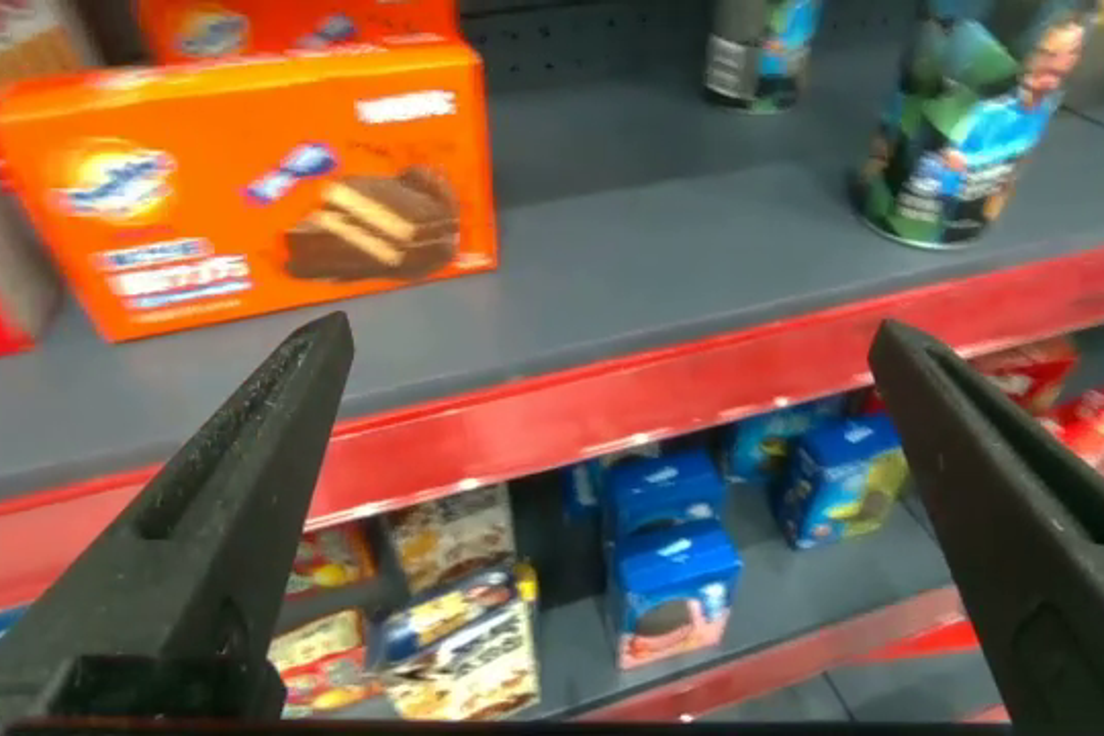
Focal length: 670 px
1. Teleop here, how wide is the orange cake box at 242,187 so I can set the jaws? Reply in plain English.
I'd put it at 102 millimeters.
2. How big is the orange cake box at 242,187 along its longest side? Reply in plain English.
Roughly 171 millimeters.
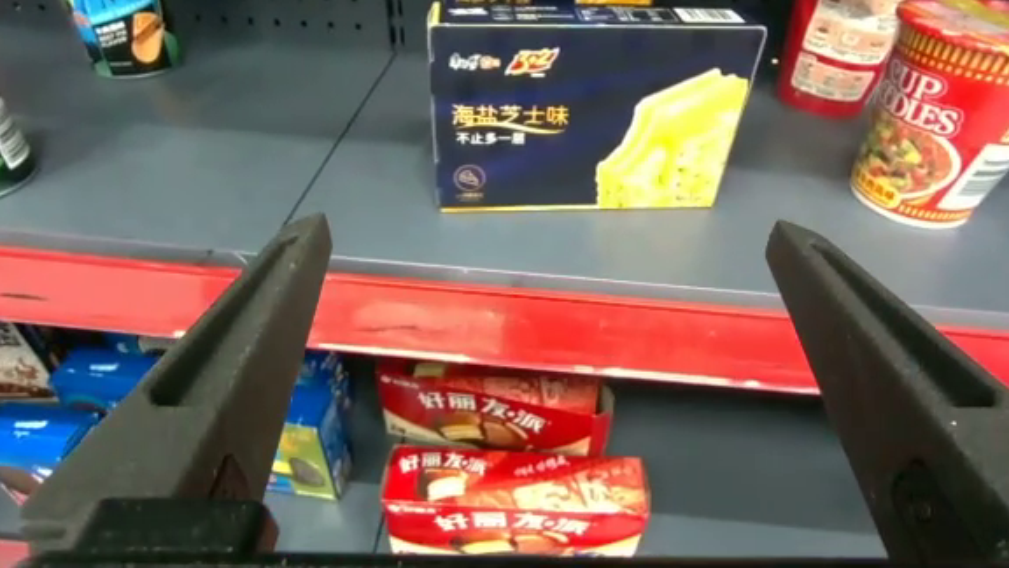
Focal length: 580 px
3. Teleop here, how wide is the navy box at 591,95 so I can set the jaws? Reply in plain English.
I'd put it at 107 millimeters.
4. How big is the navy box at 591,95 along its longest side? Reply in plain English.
Roughly 161 millimeters.
